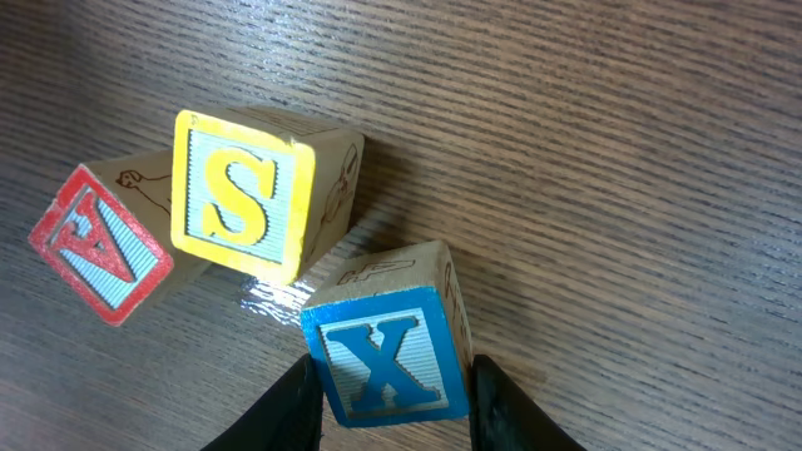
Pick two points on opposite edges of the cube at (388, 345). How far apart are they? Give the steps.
True size ~ 3.8 cm
Edge pixels: (370, 256), (405, 421)
Size in pixels = sqrt((405 - 370)**2 + (421 - 256)**2) = 169 px
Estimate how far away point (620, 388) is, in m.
0.105
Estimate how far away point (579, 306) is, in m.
0.101
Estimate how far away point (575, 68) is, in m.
0.086
